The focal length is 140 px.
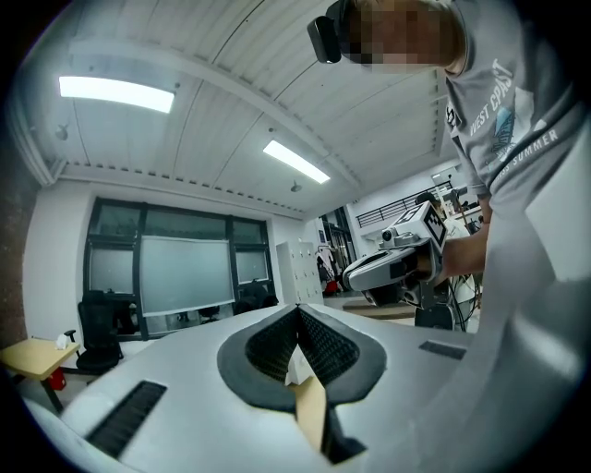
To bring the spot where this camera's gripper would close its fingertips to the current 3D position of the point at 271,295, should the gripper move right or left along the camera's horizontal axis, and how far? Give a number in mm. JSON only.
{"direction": "left", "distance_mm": 313}

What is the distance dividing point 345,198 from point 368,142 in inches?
64.30

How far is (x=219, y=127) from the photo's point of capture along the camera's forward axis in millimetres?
1312

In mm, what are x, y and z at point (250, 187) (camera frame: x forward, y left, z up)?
(2667, 935, 988)

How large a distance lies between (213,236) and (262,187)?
1.447 m

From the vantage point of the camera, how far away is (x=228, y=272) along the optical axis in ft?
8.740

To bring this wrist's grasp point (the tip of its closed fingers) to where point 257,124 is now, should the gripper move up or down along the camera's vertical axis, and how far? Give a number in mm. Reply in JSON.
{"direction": "up", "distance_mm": 1423}

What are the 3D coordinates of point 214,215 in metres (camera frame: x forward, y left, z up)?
(2.751, 1.772, 0.458)

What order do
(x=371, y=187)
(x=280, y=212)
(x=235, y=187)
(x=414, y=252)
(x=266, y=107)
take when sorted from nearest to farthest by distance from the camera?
(x=414, y=252)
(x=266, y=107)
(x=235, y=187)
(x=371, y=187)
(x=280, y=212)

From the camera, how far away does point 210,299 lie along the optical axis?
7.364ft

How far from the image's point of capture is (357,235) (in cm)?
581.6

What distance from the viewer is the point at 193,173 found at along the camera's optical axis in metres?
1.880

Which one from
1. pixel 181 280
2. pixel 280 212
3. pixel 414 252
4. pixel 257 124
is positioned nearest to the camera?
pixel 414 252

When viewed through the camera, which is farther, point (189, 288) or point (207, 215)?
point (207, 215)

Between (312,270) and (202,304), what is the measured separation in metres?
2.454

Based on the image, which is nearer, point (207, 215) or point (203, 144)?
point (203, 144)

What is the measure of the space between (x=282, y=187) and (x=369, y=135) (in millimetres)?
1922

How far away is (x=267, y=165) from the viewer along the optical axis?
2183 mm

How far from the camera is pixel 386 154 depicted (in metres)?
2.250

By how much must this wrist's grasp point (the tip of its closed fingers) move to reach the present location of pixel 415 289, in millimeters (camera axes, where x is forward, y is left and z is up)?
(56, -167, -25)

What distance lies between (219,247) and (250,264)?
0.782 metres

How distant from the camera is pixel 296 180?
2.749 meters

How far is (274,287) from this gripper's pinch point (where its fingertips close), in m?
3.322

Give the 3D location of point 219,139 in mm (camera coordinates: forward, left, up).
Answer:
(1462, 1006, 1268)

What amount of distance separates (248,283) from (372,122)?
3623 millimetres

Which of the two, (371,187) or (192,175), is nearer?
(192,175)

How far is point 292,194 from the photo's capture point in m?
3.234
